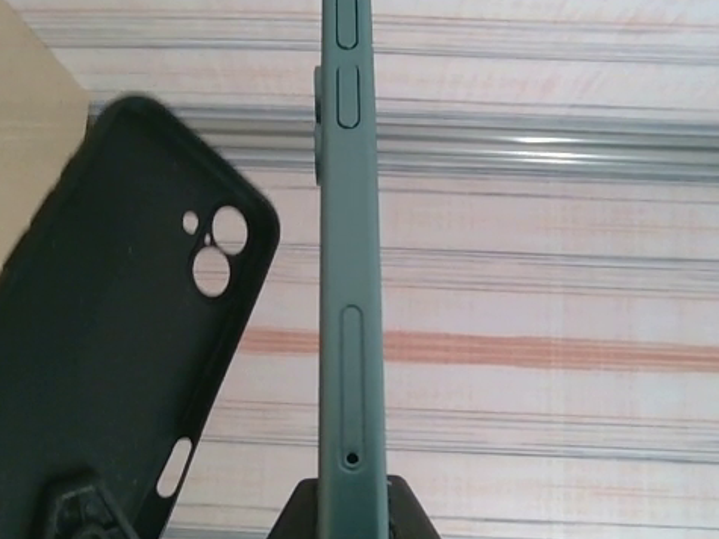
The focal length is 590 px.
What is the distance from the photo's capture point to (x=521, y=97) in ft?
2.172

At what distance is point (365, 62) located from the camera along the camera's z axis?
3.59 inches

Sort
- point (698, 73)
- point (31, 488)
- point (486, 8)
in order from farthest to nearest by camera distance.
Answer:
point (698, 73), point (486, 8), point (31, 488)

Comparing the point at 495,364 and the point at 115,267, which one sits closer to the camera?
the point at 115,267

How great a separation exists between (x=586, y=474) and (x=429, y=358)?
22.4cm

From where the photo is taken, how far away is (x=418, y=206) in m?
0.739

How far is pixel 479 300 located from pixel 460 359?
0.245ft

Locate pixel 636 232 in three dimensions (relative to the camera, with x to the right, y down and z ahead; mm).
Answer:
(340, -45, 737)

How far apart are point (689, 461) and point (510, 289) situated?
0.283 m

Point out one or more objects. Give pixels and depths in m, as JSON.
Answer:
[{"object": "phone case", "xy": [74, 379], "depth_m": 0.161}, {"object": "green phone", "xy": [350, 244], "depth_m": 0.081}]

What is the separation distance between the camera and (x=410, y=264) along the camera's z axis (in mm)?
724

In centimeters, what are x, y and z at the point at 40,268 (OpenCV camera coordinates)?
(-8.6, 0.0, 15.5)

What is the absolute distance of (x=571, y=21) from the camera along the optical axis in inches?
21.18

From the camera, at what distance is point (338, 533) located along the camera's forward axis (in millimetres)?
67

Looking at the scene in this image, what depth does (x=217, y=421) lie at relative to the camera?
681 mm

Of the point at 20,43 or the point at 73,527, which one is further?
the point at 20,43

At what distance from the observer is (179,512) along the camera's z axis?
65.8 cm

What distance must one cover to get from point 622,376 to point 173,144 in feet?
2.142
